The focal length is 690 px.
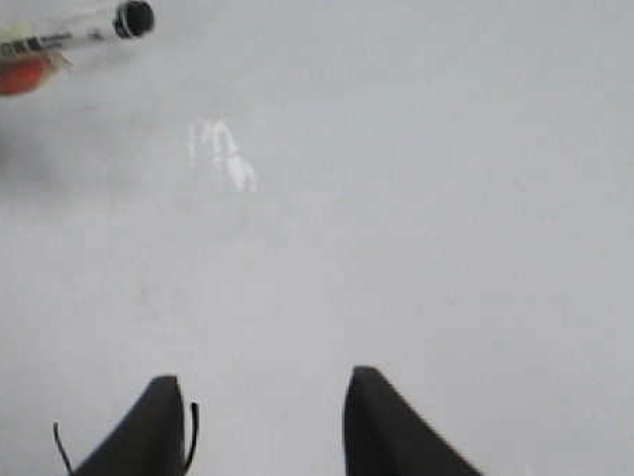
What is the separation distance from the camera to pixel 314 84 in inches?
14.58

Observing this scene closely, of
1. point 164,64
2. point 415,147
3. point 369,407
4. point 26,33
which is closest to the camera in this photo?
point 369,407

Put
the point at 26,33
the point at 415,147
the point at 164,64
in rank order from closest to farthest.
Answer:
the point at 26,33, the point at 415,147, the point at 164,64

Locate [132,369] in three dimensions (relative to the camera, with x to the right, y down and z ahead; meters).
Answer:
(-0.094, 0.067, 0.347)

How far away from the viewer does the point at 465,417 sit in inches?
11.77

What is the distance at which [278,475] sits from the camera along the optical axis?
31.3 cm

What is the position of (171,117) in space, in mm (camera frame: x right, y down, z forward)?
(-82, -68, 387)

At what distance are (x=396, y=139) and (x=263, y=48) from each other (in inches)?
3.83

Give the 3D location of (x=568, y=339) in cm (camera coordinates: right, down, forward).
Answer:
(10.4, 4.2, 29.7)

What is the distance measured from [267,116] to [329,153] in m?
0.04

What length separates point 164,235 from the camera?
1.200ft

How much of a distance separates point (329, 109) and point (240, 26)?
0.264ft

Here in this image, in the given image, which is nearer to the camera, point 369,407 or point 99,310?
point 369,407

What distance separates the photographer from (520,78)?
0.34 m

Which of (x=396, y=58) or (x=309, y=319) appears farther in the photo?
(x=396, y=58)

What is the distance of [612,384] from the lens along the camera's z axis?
0.946ft

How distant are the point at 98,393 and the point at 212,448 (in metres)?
0.07

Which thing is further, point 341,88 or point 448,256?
point 341,88

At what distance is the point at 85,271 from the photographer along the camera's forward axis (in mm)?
371

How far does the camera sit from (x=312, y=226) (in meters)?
0.34

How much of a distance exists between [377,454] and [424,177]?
24.9 cm

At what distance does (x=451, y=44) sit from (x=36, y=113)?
246 millimetres

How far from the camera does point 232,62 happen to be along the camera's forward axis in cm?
38.8
